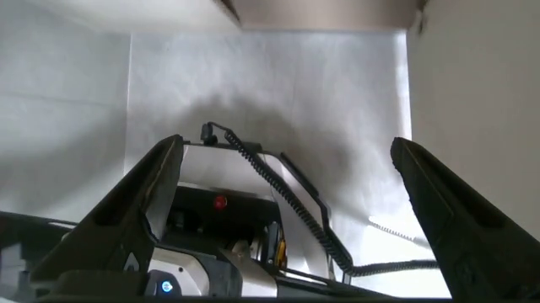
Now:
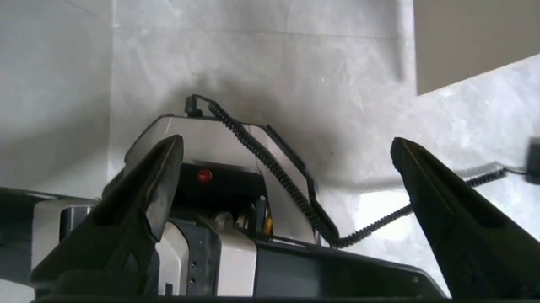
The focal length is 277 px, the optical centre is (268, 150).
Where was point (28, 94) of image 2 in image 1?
[48, 198]
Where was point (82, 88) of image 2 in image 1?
[97, 177]
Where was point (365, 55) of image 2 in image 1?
[369, 154]
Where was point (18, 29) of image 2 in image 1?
[42, 142]
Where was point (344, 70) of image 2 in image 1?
[349, 167]
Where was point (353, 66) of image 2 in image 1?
[357, 163]
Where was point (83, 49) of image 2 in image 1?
[99, 140]
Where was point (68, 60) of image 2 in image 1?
[85, 155]
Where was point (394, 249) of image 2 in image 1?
out of view
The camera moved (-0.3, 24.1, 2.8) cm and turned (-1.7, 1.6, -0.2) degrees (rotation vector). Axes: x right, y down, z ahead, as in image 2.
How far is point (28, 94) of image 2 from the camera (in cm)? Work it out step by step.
Same point in image 1: (48, 198)
Lens distortion: small
With the camera's turn undone = (48, 198) rotated by (1.7, -1.6, 0.2) degrees = (36, 190)
Parallax in y = 190 - 94 = 96 px
Pixels from centre = 190 - 150 = 40 px
Depth = (focal length * move down - pixels from centre * move ahead) / parallax = (277 * 24.1 - 40 * 2.8) / 96 = (6675.7 - 112) / 96 = 6563.7 / 96 = 68.4 cm
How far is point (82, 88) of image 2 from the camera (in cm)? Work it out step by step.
Same point in image 1: (97, 177)
Lens distortion: small
With the camera's turn undone = (97, 177) rotated by (1.7, -1.6, 0.2) degrees = (86, 169)
Parallax in y = 169 - 88 = 81 px
Pixels from centre = 169 - 150 = 19 px
Depth = (focal length * move down - pixels from centre * move ahead) / parallax = (277 * 24.1 - 19 * 2.8) / 81 = (6675.7 - 53.2) / 81 = 6622.5 / 81 = 81.8 cm
